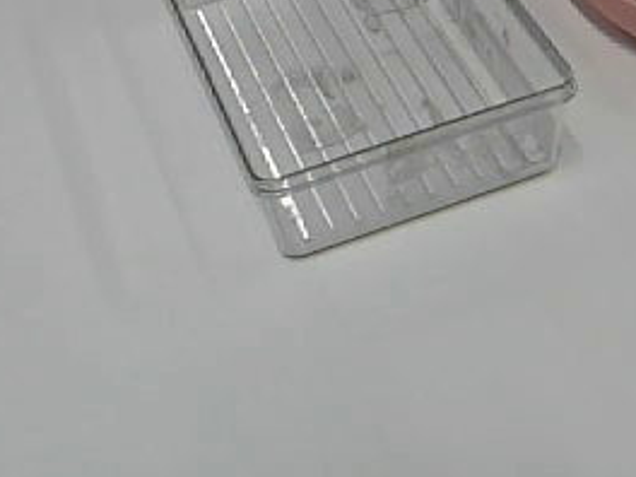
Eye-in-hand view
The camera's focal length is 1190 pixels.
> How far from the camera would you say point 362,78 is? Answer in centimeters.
The depth is 53.9 centimeters.
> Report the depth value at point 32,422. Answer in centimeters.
43.6 centimeters from the camera.
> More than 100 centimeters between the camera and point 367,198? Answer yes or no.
no
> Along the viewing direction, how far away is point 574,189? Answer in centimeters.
48.0 centimeters or so.
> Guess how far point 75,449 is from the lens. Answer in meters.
Roughly 0.426 meters.
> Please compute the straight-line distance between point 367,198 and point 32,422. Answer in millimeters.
Approximately 146 millimeters.
